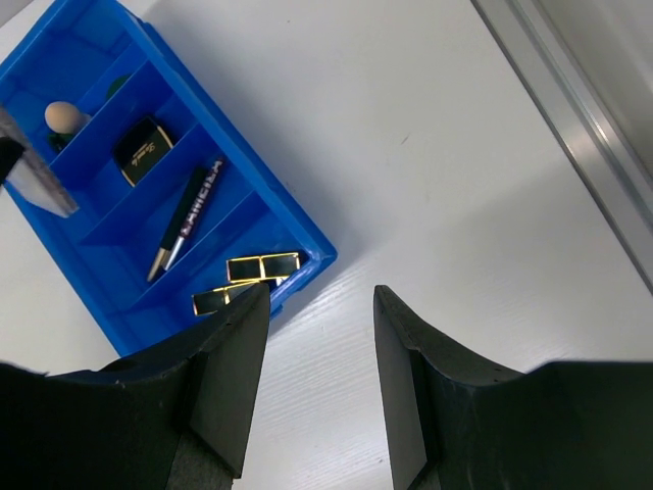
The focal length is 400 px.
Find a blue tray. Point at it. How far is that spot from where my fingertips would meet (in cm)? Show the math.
Where the fingertips would meet: at (319, 293), depth ≈ 14.9 cm
Blue tray: at (87, 43), depth ≈ 40.3 cm
Forward = object depth - fingertip depth = 40.3 - 14.9 = 25.4 cm
Right of the fingertips ≈ -24.7 cm
Down from the fingertips ≈ -22.1 cm
Distance = sqrt(forward^2 + right^2 + down^2) = sqrt(25.4^2 + (-24.7)^2 + (-22.1)^2) = 41.8 cm
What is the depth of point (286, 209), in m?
0.313
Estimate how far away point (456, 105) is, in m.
0.367
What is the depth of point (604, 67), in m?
0.343
